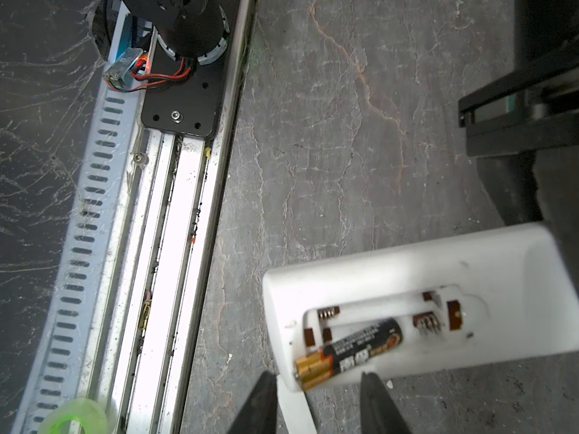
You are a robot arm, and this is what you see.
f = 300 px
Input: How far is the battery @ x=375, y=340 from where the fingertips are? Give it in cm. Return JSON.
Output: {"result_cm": 2.8}
